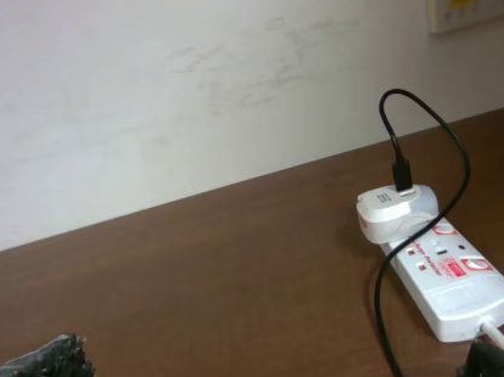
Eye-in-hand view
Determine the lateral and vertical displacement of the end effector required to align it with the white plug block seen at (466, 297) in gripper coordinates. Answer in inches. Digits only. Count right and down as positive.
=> (5.4, 4.1)
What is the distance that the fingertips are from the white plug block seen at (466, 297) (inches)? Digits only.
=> 9.3
